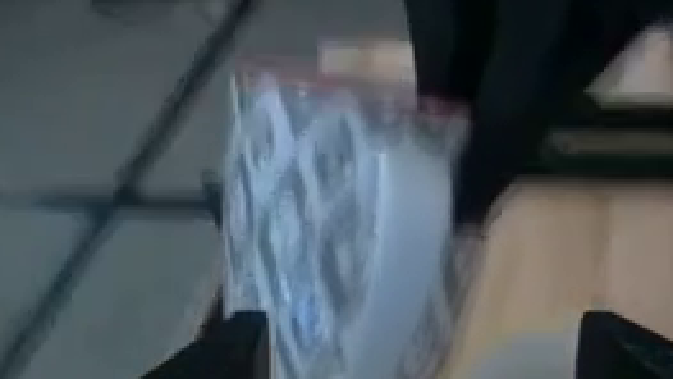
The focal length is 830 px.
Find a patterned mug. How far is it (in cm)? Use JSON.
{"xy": [339, 259], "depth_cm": 21.6}
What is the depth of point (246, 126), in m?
0.227
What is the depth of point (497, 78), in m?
0.211
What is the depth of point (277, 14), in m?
2.561
